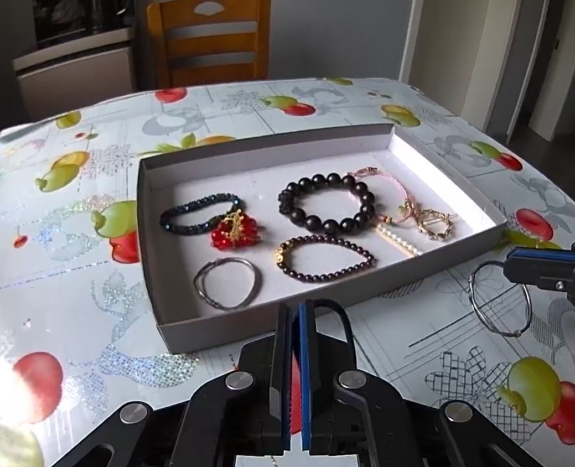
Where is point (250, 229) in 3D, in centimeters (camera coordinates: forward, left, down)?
(27.0, 2.9, -0.3)

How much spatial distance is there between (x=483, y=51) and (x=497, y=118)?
1.785 feet

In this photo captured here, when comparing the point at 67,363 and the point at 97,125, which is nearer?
the point at 67,363

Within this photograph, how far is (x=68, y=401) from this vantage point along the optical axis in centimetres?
16.6

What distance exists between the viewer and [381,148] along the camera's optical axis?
1.327ft

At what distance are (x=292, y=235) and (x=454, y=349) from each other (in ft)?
0.521

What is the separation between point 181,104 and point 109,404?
45.5 centimetres

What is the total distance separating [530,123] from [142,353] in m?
3.722

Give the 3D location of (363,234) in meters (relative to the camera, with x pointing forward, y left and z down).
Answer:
(0.292, -0.066, 0.001)

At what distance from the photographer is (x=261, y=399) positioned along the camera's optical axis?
0.247ft

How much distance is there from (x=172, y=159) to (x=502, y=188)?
391mm

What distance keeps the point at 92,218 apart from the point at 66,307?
0.105 metres

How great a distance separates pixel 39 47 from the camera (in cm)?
82.4

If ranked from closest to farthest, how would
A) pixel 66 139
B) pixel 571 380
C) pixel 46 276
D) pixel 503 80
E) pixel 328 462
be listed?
pixel 328 462, pixel 571 380, pixel 46 276, pixel 66 139, pixel 503 80

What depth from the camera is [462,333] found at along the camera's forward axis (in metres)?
0.221

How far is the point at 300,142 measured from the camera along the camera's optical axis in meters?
0.360

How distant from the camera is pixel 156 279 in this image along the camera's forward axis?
0.751 feet

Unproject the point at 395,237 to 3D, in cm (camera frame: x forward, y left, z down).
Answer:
(28.6, -9.4, 0.3)

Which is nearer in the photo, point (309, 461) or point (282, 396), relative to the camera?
point (282, 396)

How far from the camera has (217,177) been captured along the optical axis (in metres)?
0.344

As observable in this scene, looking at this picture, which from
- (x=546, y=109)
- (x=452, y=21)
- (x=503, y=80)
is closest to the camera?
(x=452, y=21)

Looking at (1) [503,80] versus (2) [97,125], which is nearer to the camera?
(2) [97,125]

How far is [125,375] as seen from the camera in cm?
18.7
